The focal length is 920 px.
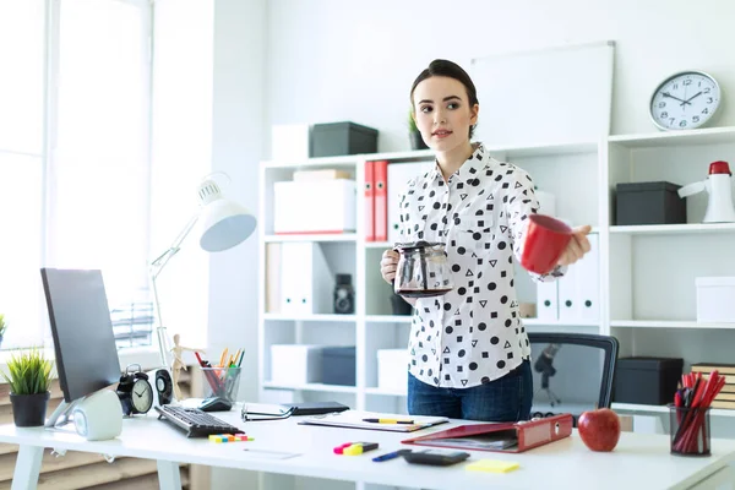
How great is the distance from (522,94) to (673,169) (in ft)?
2.27

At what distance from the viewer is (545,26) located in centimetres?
391

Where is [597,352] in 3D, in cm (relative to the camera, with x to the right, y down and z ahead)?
(84, 39, 335)

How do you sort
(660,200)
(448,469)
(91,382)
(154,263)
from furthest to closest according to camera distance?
(660,200) > (154,263) > (91,382) > (448,469)

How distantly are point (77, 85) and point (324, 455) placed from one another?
3.02 m

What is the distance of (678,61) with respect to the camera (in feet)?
11.9

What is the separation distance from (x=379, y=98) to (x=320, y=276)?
2.92 ft

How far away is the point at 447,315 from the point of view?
223 cm

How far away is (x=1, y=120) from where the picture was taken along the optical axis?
388cm

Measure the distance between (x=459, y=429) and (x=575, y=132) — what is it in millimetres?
2114

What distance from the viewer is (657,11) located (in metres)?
3.68

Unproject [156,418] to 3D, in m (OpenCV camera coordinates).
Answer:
(-0.53, 0.44, 2.31)

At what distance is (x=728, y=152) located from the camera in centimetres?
354

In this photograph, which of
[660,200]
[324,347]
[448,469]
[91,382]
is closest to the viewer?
[448,469]

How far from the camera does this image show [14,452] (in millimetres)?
3258

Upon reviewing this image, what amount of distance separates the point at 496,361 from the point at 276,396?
225 cm

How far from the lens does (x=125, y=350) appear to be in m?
3.85

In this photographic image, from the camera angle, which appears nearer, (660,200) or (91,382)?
(91,382)

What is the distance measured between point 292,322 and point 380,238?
787 millimetres

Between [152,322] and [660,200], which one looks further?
[152,322]

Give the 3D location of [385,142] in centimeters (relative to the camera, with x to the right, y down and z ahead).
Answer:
(8, -48, 429)

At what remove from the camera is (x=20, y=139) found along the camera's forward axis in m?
3.95

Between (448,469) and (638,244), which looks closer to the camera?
(448,469)
